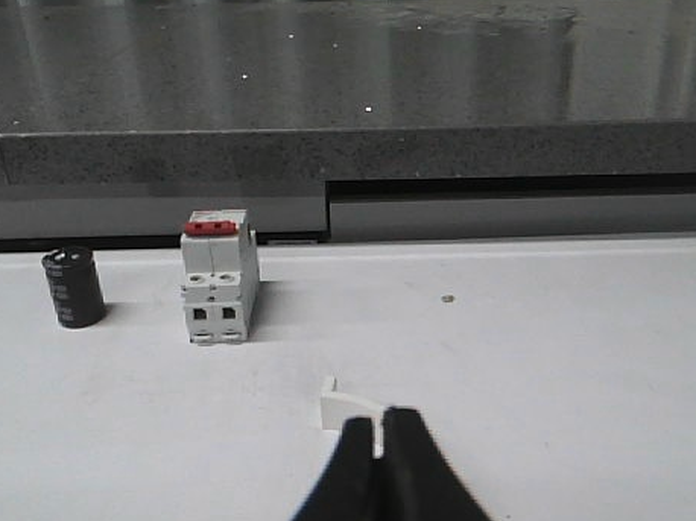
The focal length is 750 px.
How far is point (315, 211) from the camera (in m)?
0.581
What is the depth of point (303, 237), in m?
0.593
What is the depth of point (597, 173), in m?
0.543
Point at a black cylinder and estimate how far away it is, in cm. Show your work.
Position in the image: (70, 268)
Opposite edges: (64, 248), (86, 326)
Span in pixels = sqrt((86 - 64)^2 + (326 - 248)^2) = 81 px
True span ≈ 5.2 cm
Distance = focal length * true span / span in pixels = 750 * 5.2 / 81 = 48.1 cm
